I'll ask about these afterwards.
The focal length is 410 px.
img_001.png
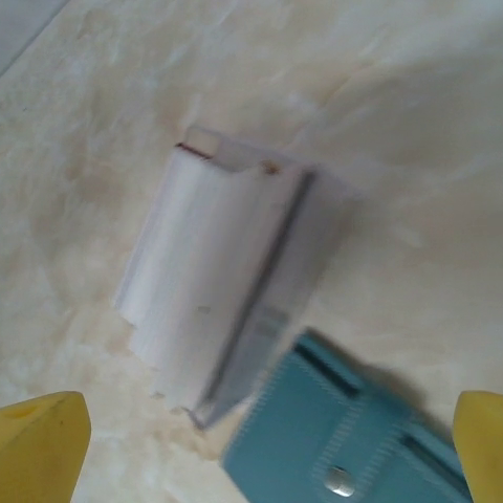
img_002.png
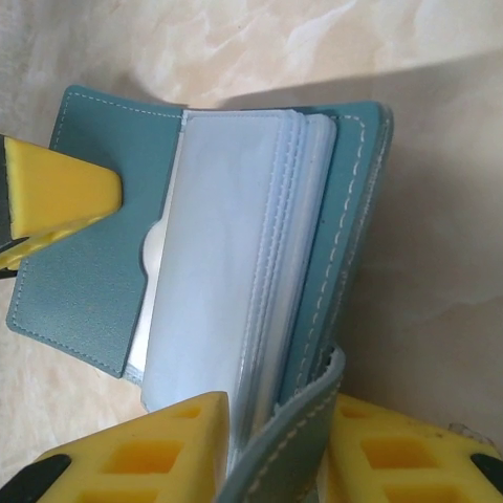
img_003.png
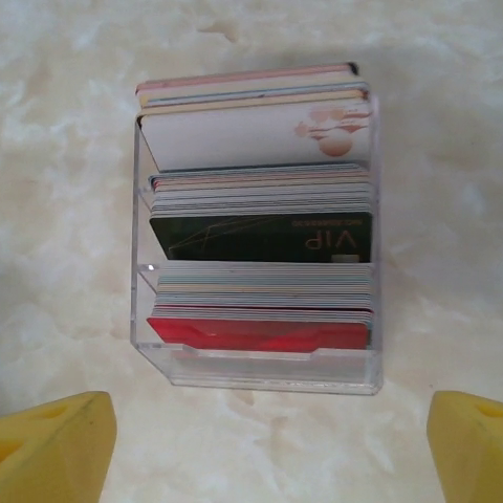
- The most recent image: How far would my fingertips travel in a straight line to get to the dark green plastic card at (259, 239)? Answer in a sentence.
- From the fingertips, the distance to the dark green plastic card at (259, 239) comes to 7.9 centimeters.
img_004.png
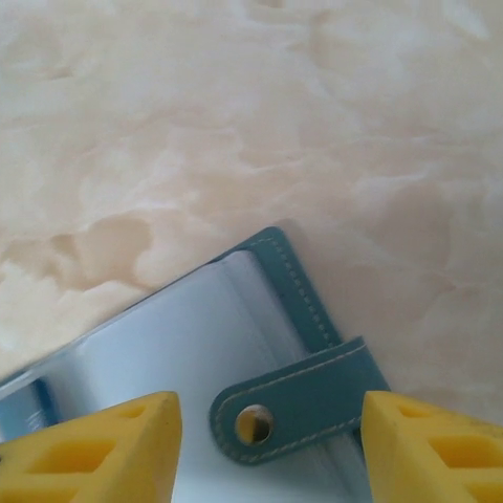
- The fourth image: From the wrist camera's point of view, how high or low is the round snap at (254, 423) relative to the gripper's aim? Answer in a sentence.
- In the wrist camera image, the vertical offset of the round snap at (254, 423) from the gripper's pointing line is 2.5 centimeters down.
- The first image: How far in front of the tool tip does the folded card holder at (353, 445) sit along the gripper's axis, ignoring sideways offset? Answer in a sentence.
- Counting only the direction the gripper points, the folded card holder at (353, 445) is ahead of the jaw tips by 4.4 centimeters.
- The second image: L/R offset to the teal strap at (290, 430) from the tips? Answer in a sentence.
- The sideways correction needed to align the end effector with the teal strap at (290, 430) is 0.3 centimeters to the right.
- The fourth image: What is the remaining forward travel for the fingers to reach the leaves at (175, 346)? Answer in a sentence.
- The approach depth from the fingertips to the leaves at (175, 346) is about 4.0 centimeters.
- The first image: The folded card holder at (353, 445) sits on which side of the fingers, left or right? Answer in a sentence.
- Horizontally, the folded card holder at (353, 445) is offset from the gripper to the right.
